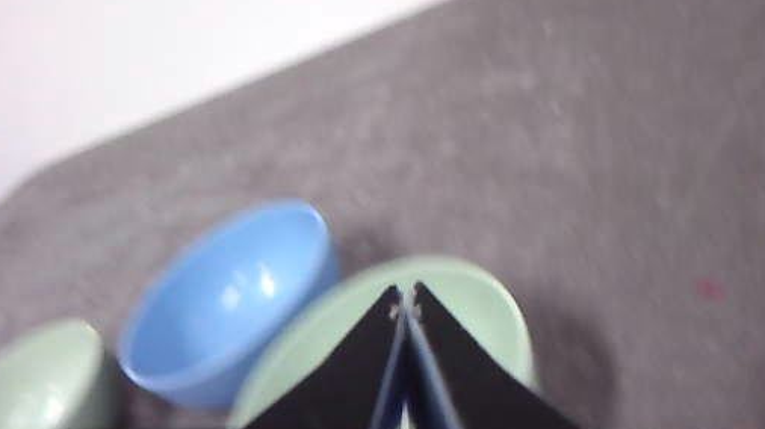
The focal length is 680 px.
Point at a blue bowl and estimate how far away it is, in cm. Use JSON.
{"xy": [230, 301], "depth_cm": 46.0}
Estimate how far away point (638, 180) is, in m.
0.382
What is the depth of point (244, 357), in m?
0.350
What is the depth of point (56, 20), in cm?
89.7
